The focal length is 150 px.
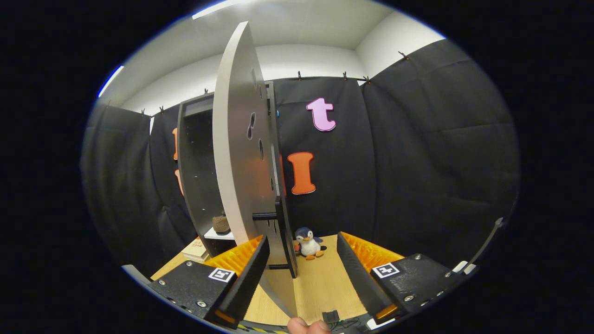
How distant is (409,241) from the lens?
0.767 m

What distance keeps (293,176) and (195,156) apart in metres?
0.624

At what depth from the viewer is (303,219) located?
103.2 cm

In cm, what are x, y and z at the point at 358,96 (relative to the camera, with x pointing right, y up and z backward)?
(45.2, 68.8, -98.3)

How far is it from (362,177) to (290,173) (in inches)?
19.99

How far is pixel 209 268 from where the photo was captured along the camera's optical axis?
6.5 centimetres

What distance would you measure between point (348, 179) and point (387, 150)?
0.377 meters

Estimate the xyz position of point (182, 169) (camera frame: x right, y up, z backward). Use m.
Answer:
(-0.440, 0.015, -0.443)

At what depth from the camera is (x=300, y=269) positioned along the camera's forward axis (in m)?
0.627

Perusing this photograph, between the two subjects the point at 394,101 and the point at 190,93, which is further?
the point at 190,93

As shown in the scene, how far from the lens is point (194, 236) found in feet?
3.168

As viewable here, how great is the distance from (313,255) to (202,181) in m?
0.722

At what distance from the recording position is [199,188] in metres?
0.554

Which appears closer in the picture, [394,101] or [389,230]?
[394,101]

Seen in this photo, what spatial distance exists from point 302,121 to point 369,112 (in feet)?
1.784

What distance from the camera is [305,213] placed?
3.376 ft

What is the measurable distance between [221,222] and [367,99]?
1324 mm

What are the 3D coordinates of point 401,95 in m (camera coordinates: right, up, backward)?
(0.667, 0.591, -0.712)

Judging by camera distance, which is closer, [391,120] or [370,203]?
[391,120]

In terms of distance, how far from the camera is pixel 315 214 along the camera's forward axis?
1.034 metres

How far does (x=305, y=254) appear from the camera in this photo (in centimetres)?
73.6
